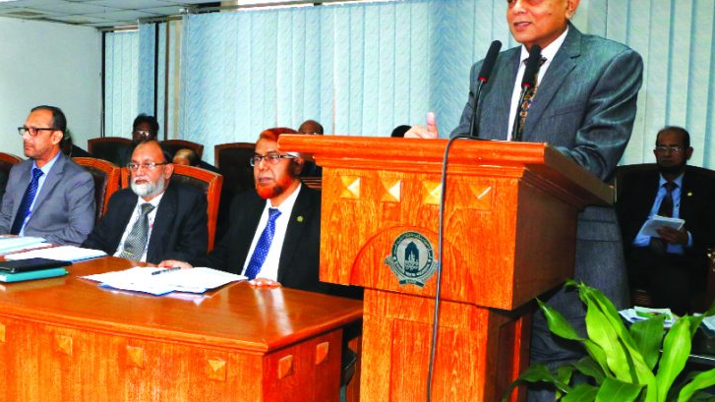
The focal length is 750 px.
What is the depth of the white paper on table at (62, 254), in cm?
272.9
